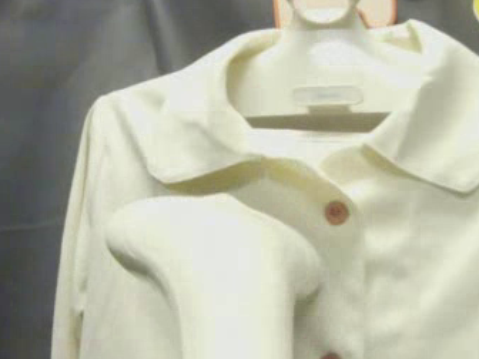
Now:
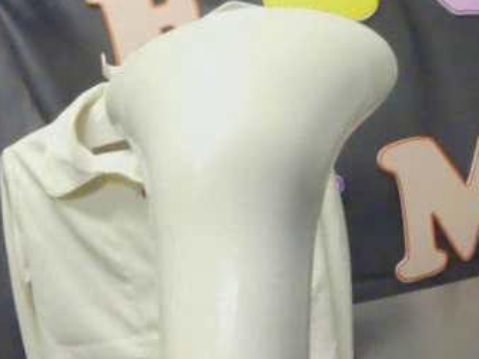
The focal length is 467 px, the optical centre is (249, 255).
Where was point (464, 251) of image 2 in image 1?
out of view
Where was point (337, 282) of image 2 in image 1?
out of view
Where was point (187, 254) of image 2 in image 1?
moved
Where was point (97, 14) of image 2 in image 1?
out of view
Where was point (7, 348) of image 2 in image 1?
out of view
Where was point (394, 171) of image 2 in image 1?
out of view
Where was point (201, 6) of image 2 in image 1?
out of view
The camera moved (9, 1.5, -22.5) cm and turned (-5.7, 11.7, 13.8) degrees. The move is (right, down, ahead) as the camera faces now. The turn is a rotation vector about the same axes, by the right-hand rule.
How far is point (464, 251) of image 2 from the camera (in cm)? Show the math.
In image 1: out of view, so can't triangulate
Depth by eye ≈ 85.4 cm
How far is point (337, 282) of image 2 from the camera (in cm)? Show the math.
In image 1: out of view, so can't triangulate
Depth by eye ≈ 50.5 cm
